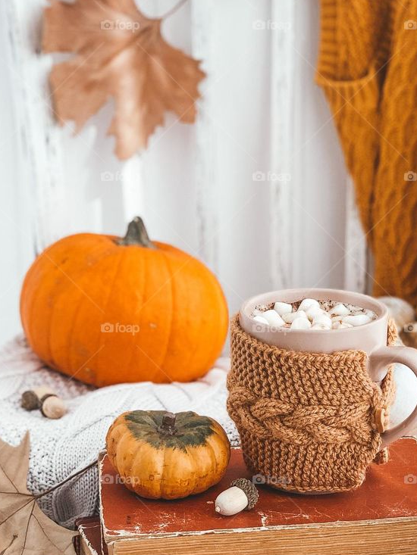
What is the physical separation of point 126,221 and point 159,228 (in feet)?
0.15

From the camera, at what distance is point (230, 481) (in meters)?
0.54

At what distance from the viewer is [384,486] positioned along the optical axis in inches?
20.8

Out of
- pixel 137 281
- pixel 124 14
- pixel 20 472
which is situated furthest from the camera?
pixel 124 14

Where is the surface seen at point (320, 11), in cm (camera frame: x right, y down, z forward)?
(14, -33, 101)

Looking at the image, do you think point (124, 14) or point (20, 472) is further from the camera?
point (124, 14)

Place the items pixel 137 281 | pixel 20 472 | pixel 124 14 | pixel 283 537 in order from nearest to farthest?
pixel 283 537, pixel 20 472, pixel 137 281, pixel 124 14

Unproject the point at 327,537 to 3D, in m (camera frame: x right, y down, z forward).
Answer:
(0.07, 0.16, 0.49)

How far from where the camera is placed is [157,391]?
79 cm

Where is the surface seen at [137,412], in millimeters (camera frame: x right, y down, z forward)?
(-48, 93, 563)

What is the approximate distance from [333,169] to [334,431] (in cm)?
63

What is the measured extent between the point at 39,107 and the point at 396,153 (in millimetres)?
450

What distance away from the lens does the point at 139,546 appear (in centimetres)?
47

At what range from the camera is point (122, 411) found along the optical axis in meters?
0.73

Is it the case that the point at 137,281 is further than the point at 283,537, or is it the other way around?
the point at 137,281

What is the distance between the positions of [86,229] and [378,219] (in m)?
0.40

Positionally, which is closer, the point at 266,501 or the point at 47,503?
the point at 266,501

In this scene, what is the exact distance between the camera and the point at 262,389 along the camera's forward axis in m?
0.52

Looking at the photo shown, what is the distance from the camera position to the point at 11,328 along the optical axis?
47.4 inches

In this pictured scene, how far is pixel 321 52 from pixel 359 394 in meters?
0.62

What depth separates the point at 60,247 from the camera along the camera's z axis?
90 cm

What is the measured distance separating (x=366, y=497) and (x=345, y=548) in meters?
0.04

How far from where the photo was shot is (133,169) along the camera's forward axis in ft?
3.63
